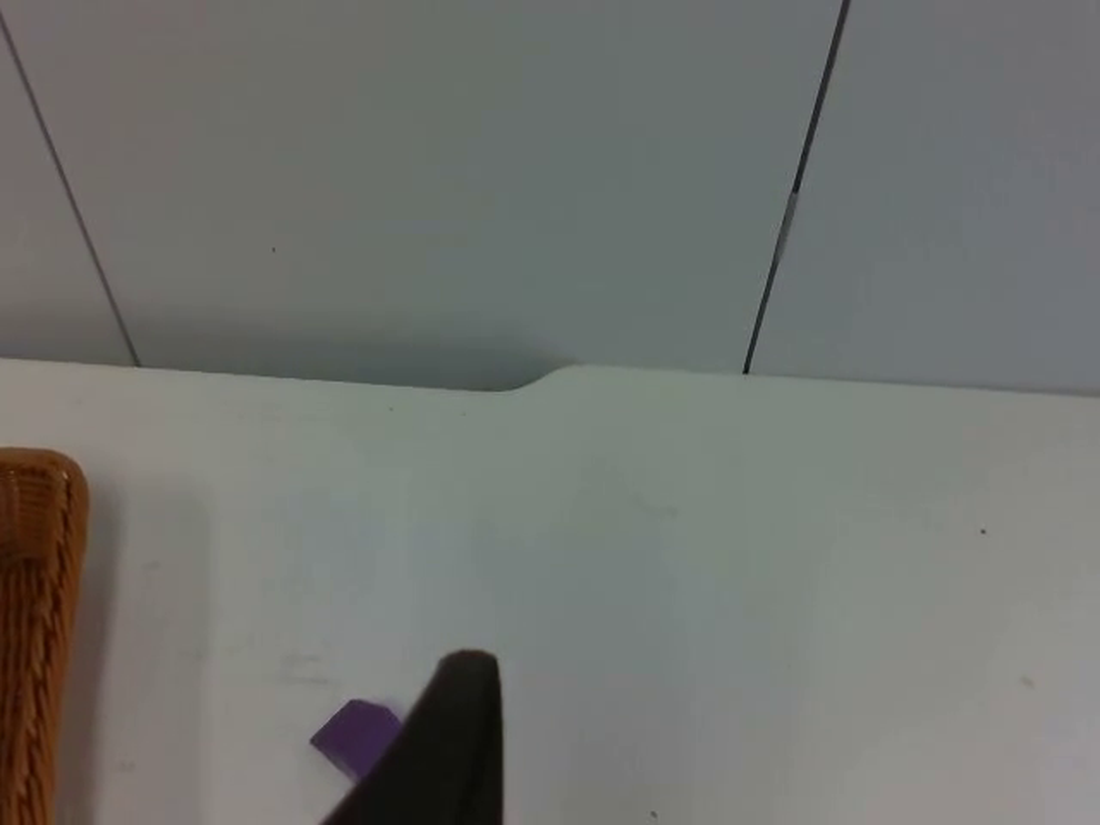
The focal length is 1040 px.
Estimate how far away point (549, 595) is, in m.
0.57
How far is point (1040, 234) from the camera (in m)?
0.57
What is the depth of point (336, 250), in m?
0.61
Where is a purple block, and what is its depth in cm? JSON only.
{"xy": [353, 738], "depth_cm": 50.3}
